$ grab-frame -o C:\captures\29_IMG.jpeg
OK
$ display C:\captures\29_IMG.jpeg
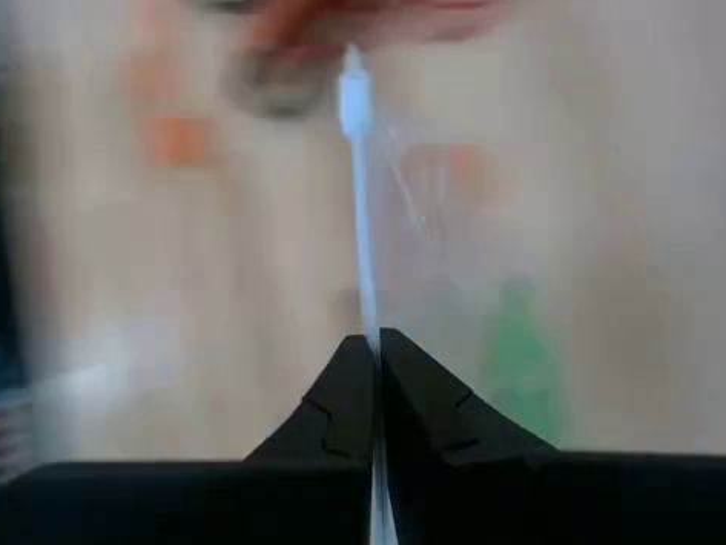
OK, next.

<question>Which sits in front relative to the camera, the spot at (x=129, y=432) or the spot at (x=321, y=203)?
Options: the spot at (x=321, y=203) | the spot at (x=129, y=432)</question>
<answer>the spot at (x=321, y=203)</answer>
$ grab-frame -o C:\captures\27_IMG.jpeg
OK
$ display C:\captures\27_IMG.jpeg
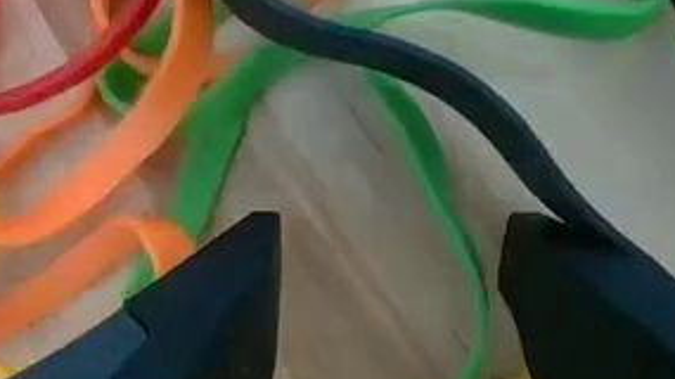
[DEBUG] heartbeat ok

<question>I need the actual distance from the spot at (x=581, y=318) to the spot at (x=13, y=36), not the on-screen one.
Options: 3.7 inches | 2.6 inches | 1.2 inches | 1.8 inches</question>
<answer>3.7 inches</answer>
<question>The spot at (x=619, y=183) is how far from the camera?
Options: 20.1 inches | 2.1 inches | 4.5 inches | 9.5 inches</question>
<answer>4.5 inches</answer>
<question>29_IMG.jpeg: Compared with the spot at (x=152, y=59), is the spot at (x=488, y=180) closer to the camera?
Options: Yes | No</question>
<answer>Yes</answer>
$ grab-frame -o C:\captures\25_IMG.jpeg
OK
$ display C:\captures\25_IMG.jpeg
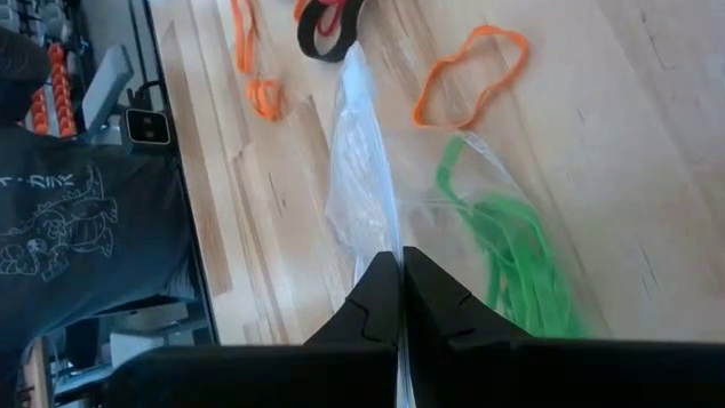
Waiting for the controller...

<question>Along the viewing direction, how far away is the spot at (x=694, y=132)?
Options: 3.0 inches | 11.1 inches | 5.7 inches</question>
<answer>5.7 inches</answer>
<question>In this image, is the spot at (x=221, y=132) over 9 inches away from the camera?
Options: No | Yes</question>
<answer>Yes</answer>
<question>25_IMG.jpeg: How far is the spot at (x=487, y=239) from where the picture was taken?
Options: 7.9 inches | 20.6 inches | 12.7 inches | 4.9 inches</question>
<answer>7.9 inches</answer>
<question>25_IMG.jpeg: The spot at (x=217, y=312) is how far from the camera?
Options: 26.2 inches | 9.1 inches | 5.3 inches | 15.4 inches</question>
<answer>15.4 inches</answer>
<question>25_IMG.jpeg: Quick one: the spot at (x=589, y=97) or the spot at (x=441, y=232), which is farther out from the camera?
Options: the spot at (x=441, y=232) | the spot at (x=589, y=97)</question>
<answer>the spot at (x=441, y=232)</answer>
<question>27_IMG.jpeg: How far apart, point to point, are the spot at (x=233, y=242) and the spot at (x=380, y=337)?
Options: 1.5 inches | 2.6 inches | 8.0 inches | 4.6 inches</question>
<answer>1.5 inches</answer>
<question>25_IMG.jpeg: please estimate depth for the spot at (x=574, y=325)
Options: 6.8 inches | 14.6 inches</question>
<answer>6.8 inches</answer>
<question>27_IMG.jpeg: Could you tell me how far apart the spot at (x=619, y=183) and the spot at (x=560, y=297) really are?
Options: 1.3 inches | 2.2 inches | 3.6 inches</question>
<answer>1.3 inches</answer>
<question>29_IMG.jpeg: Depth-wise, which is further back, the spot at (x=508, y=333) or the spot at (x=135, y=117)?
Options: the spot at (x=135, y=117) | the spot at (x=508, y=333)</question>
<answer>the spot at (x=135, y=117)</answer>
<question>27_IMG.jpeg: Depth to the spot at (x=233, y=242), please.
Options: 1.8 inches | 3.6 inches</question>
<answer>3.6 inches</answer>
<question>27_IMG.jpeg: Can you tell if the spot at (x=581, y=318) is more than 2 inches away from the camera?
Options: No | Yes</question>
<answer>Yes</answer>
